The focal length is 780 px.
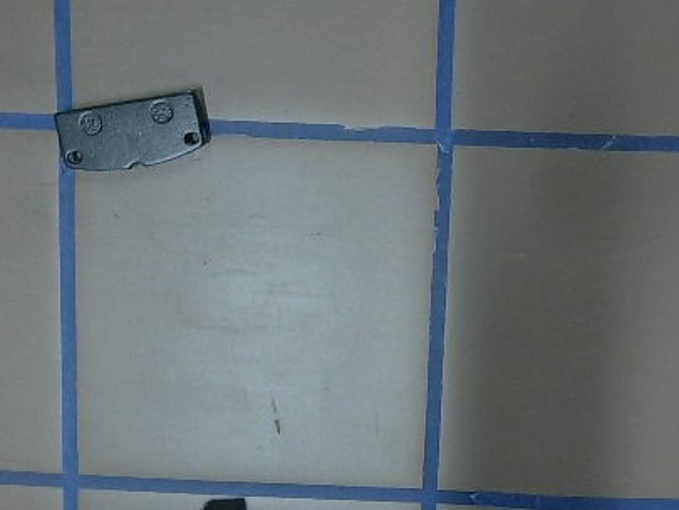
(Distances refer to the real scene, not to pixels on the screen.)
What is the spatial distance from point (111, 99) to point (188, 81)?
5.0 centimetres

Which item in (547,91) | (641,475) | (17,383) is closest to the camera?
(547,91)

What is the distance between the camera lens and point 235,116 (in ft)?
1.63

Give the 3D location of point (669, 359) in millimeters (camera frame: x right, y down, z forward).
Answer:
(215, 69, 490)

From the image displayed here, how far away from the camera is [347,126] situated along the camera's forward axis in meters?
0.49

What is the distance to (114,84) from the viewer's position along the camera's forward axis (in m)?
0.50

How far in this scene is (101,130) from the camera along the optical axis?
1.634 feet

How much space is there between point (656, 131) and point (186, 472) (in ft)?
1.24

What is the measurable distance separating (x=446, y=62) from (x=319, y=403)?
0.24m

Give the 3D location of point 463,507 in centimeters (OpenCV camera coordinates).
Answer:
(8.3, 16.9, 52.1)

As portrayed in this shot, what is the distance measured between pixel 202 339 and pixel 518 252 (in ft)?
0.70

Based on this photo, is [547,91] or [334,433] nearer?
[547,91]

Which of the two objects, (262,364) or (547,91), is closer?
(547,91)

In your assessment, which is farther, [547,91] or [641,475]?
[641,475]

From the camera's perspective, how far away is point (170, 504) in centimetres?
54.3

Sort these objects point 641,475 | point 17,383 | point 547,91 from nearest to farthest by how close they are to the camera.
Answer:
point 547,91 → point 641,475 → point 17,383

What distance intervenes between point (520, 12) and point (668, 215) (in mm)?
158

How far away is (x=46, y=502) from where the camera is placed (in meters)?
0.55

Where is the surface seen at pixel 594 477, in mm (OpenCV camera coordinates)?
(169, 148, 508)

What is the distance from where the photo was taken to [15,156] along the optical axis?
51.7cm

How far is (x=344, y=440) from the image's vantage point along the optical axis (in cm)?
52.3

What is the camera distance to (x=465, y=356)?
0.51 m

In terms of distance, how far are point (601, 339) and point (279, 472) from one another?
231 millimetres
